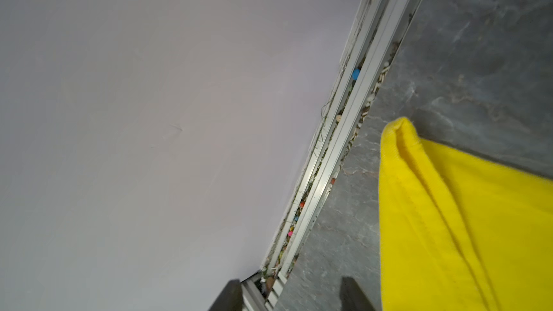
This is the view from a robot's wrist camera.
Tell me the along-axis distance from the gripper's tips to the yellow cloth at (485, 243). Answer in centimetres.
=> 4.6
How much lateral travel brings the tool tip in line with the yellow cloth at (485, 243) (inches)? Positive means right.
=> 5.3
